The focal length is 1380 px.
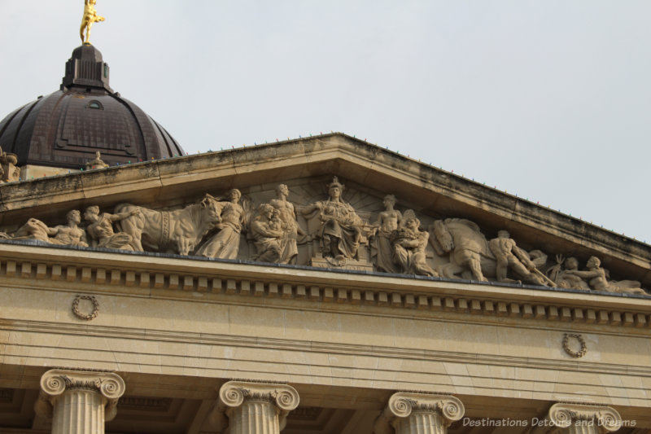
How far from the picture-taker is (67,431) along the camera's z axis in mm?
23375

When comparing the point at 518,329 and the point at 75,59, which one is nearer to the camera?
the point at 518,329

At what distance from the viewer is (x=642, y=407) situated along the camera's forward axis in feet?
87.2

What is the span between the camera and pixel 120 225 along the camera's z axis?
25.5 m

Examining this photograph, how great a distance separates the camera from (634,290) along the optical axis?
27.6 metres

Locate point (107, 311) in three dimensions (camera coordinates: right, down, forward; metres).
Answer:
(-3.92, 1.69, 24.77)

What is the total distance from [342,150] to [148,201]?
13.0ft

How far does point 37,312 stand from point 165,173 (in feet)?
11.8

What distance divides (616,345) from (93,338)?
10199 millimetres

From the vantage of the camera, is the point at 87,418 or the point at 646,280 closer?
the point at 87,418

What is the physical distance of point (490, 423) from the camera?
27078 mm

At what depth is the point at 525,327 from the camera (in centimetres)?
2678

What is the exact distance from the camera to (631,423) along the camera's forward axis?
88.3 feet

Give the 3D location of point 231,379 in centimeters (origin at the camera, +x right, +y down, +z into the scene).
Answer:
(-168, 292, 2472)

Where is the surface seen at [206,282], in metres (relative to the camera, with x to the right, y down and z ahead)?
(-2.18, 1.21, 25.25)

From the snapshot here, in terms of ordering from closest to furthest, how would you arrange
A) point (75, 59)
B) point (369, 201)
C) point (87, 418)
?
point (87, 418) → point (369, 201) → point (75, 59)

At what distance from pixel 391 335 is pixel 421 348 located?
2.03 ft

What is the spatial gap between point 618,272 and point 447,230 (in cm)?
367

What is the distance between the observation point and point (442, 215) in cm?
2772

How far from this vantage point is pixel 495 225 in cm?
2767

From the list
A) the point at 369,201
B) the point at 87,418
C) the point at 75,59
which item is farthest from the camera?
the point at 75,59

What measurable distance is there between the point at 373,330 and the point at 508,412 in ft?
10.3
